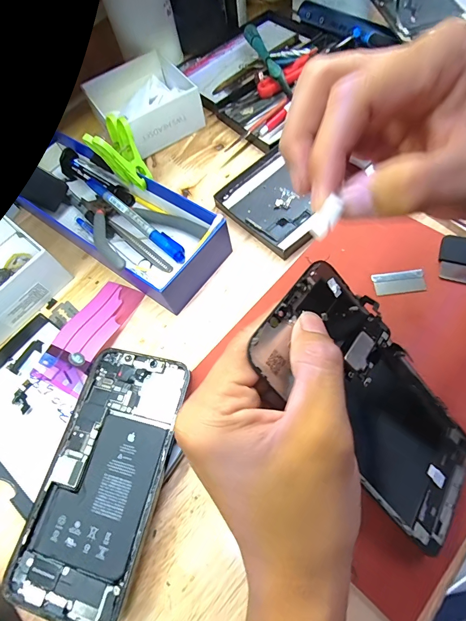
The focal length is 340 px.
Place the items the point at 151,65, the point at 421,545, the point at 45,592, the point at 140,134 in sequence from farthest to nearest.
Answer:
the point at 151,65 → the point at 140,134 → the point at 45,592 → the point at 421,545

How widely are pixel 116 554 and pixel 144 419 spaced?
78 mm

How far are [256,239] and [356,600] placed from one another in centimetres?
26.9

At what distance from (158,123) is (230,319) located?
0.23 meters

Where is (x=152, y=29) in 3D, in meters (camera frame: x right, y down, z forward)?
(-0.090, -0.315, 0.385)

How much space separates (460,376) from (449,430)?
5.1cm

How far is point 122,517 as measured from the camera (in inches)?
8.45

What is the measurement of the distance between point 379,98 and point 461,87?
3.2cm

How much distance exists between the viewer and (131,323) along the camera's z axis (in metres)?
0.30

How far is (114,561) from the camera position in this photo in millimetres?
205

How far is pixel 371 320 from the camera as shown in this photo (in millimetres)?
192

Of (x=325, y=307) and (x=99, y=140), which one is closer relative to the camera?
(x=325, y=307)

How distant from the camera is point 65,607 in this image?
7.85 inches

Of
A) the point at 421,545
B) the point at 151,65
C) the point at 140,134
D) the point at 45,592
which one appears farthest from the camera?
the point at 151,65

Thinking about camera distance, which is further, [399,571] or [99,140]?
[99,140]

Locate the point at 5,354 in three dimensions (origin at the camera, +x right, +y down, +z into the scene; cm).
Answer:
(-19.6, 3.8, 29.6)

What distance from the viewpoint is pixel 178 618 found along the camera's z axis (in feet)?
0.68

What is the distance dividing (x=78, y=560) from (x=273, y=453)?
164 millimetres

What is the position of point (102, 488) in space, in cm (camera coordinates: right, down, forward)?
(-8.5, 11.6, 22.4)

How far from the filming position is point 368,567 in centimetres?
20.2

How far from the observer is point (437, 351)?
251mm

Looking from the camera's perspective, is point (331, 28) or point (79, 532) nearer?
point (79, 532)

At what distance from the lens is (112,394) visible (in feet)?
0.82
